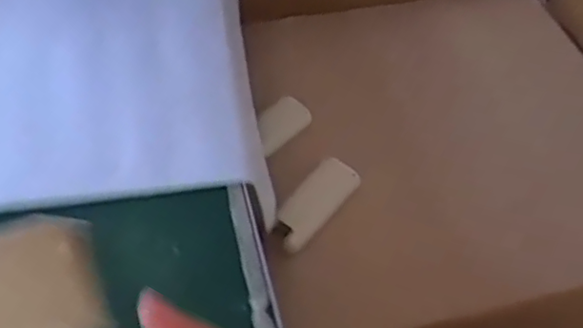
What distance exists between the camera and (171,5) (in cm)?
54.7

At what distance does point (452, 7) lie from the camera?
30.31 inches

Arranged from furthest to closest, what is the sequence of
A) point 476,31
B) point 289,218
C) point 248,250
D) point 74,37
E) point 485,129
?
point 485,129
point 476,31
point 289,218
point 74,37
point 248,250

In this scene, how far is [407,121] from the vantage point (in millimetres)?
853

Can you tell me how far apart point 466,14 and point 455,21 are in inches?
0.57

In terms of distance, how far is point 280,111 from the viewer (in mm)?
649

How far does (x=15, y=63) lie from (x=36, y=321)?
1.084 ft

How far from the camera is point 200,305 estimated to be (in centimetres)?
37.9

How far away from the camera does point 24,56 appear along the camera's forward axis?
1.599 ft

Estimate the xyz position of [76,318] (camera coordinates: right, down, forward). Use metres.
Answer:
(-0.076, 0.054, 0.218)

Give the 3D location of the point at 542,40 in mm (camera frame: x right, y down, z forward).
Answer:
(307, -151, 759)

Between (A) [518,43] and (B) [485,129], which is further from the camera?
(B) [485,129]

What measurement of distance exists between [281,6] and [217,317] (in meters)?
0.44

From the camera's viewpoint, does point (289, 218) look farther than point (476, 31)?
No

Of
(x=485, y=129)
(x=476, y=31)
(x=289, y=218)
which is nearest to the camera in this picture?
(x=289, y=218)

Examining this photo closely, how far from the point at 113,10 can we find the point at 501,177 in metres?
0.61

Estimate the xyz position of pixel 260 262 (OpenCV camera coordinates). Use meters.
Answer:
(-0.020, 0.064, 0.401)

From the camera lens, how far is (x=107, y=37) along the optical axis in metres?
0.50

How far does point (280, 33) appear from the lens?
0.76 m

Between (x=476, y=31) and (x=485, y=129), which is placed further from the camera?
(x=485, y=129)

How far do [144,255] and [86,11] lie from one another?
9.01 inches

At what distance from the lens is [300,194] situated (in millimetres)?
608

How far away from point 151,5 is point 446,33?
389 millimetres
